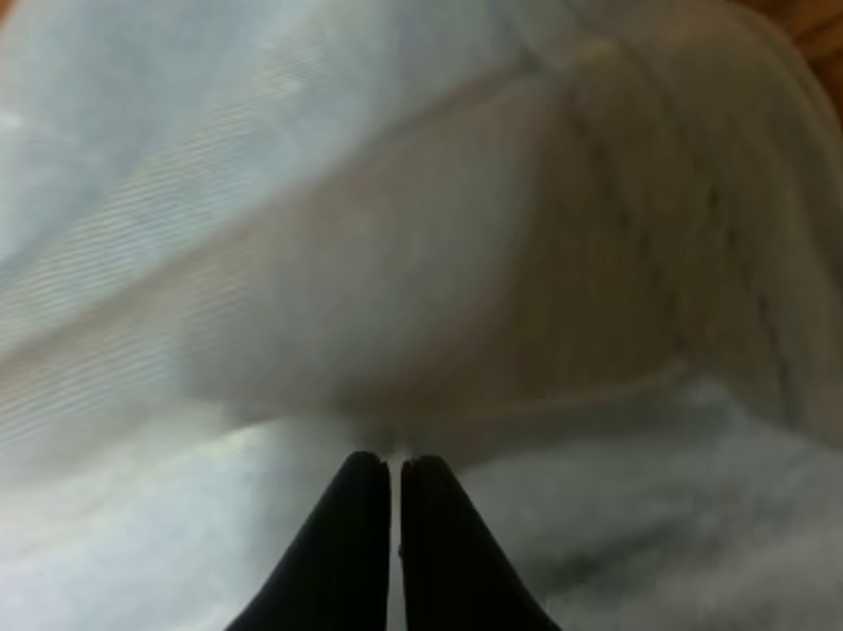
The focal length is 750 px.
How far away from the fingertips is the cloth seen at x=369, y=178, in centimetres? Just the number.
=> 4.0
